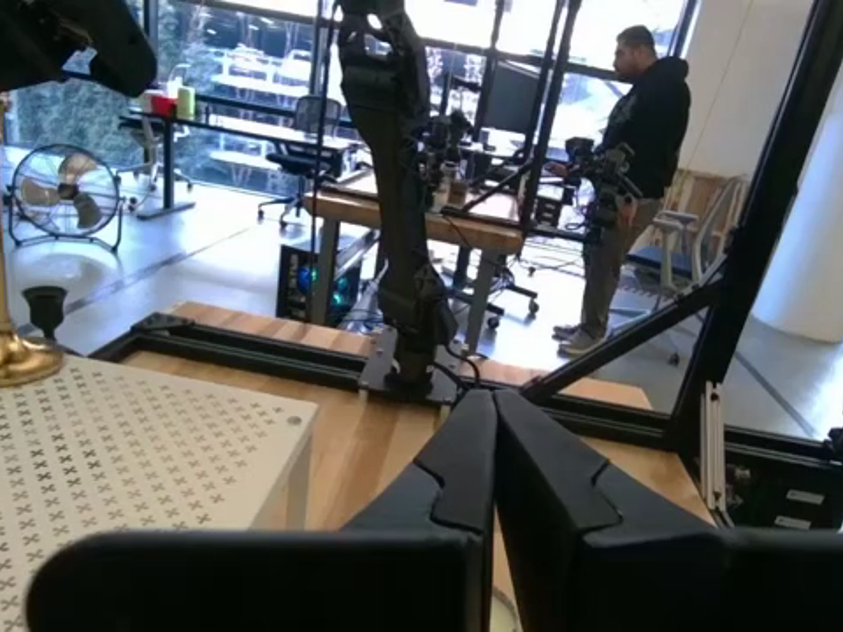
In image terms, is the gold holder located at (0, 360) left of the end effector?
yes
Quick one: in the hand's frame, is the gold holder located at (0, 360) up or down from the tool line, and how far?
Move 3.9 in down.
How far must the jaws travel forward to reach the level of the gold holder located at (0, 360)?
Roughly 9.9 in ahead of the tips.
